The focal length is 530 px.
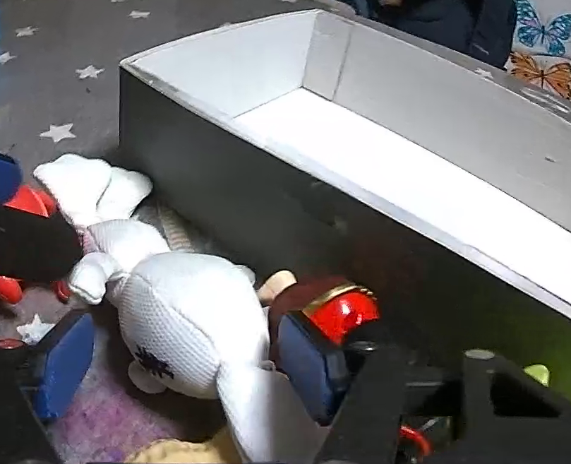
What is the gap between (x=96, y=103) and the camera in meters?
0.353

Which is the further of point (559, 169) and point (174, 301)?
point (559, 169)

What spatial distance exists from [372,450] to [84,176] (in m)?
0.214

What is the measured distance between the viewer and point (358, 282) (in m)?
0.215

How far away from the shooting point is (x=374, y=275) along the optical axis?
0.209 meters

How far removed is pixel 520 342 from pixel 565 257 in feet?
0.518

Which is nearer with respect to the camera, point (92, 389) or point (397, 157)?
point (92, 389)

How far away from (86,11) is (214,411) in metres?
0.476

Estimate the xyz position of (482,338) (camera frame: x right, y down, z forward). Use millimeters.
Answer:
(77, 41, 190)

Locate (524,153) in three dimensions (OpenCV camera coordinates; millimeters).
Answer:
(164, -49, 328)

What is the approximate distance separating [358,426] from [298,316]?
62 millimetres

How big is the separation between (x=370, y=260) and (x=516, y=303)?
2.39 inches

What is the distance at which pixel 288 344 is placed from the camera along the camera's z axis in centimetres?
13.1

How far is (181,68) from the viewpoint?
29.0 cm

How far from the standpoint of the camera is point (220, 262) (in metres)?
0.166

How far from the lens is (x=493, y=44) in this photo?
1.198 m

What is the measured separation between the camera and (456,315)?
0.192 metres

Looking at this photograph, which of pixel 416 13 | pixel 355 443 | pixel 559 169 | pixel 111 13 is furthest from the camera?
pixel 416 13

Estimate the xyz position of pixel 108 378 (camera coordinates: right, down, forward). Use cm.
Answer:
(-6.8, 5.9, 19.4)

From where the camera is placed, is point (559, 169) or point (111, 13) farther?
point (111, 13)

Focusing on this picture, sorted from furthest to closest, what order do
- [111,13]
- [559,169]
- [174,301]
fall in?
[111,13]
[559,169]
[174,301]

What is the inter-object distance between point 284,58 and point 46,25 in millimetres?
267

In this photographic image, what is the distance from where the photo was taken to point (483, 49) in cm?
120.5
